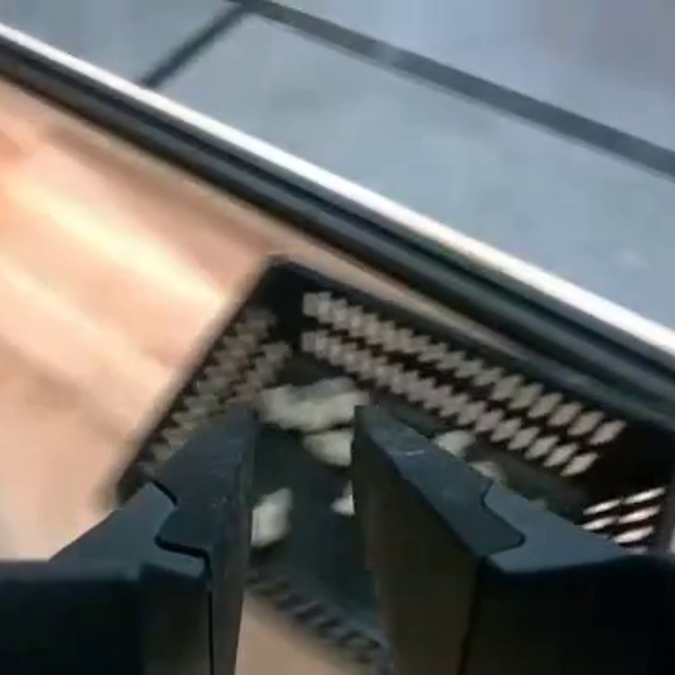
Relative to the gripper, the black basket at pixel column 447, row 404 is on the right.
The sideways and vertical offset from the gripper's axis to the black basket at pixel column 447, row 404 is 63 mm right and 51 mm down.
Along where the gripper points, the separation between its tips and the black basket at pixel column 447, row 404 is 116 mm.
